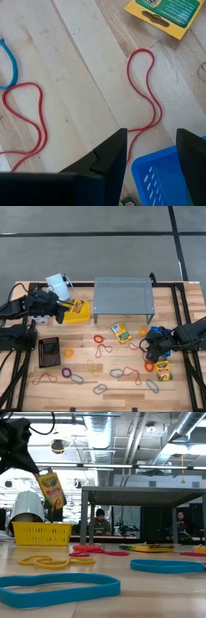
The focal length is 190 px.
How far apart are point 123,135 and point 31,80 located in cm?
17.7

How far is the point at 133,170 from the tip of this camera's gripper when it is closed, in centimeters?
4.9

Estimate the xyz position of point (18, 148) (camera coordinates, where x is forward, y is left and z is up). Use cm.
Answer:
(23.2, 9.5, -5.2)

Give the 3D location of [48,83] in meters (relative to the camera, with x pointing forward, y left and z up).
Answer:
(0.230, 0.061, 0.023)

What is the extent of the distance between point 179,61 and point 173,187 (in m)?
0.136

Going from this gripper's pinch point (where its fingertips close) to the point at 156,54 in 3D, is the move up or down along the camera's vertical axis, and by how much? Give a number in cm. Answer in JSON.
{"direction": "up", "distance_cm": 7.4}

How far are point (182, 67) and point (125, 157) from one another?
5.58 inches

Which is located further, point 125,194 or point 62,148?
point 62,148

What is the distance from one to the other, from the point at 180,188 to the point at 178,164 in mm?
24

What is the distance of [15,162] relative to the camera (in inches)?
9.11

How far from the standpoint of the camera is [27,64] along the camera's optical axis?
239 millimetres

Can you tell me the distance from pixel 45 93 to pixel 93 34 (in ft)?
0.289

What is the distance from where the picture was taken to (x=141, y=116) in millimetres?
200

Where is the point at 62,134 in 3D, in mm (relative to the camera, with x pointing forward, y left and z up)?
(221, 44, -36)

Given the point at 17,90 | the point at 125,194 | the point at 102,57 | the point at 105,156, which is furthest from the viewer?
the point at 17,90

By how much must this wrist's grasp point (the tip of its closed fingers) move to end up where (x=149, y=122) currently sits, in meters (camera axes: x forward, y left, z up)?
(0.092, -0.022, -0.002)

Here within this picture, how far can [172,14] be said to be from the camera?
0.622 ft

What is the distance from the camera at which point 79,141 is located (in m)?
0.215

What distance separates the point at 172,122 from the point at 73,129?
11.1cm

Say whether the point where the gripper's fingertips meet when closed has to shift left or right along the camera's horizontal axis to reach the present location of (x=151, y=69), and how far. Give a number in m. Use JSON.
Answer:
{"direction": "right", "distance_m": 0.025}

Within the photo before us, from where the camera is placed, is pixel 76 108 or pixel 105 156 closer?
pixel 105 156

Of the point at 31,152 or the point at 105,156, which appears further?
the point at 31,152

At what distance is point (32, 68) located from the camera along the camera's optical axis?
23.7 centimetres

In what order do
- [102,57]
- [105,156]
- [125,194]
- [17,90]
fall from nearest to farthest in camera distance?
[105,156] → [125,194] → [102,57] → [17,90]

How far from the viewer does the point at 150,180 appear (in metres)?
0.164

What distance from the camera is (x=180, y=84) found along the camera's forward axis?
19.3 centimetres

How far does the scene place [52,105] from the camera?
0.227 m
